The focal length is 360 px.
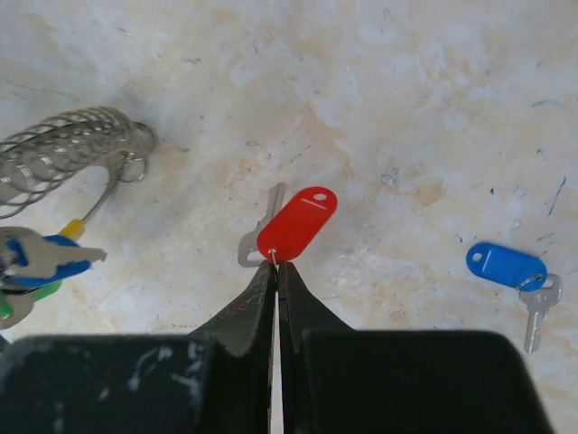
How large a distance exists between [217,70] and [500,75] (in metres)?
0.167

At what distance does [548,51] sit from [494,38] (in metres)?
0.032

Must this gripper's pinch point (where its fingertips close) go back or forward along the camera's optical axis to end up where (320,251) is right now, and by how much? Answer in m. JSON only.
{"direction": "forward", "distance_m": 0.076}

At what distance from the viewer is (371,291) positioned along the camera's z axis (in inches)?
8.92

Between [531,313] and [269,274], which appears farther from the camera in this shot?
[531,313]

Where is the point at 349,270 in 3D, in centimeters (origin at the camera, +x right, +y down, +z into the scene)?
(3.8, 3.2, 22.5)

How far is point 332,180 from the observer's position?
0.218 m

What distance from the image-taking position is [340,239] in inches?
8.77

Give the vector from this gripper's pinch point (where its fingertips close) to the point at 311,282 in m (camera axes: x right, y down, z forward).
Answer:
(0.018, 0.020, 0.079)

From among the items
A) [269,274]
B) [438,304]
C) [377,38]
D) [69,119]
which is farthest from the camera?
[438,304]

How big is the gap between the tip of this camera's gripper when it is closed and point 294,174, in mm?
85

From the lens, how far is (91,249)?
175mm

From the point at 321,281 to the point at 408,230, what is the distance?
0.063m

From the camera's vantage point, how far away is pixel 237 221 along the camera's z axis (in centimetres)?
22.5

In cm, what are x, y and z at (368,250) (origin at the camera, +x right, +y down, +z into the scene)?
(5.0, 1.9, 22.3)

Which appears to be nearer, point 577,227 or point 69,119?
point 69,119

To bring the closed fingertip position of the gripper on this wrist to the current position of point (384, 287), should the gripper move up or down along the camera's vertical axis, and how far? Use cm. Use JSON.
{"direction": "down", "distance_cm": 2.3}

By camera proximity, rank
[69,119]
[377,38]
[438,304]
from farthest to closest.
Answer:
1. [438,304]
2. [377,38]
3. [69,119]

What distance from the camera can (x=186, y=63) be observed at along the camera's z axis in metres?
0.213

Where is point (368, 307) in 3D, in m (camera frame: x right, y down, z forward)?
(0.052, 0.057, 0.228)

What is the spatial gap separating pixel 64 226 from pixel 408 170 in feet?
0.736

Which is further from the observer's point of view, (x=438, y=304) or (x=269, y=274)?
(x=438, y=304)

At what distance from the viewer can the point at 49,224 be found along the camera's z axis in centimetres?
23.2

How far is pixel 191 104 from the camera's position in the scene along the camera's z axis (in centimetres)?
21.6

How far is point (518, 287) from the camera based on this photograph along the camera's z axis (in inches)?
8.46

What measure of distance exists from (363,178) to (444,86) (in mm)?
71

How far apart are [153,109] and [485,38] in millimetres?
201
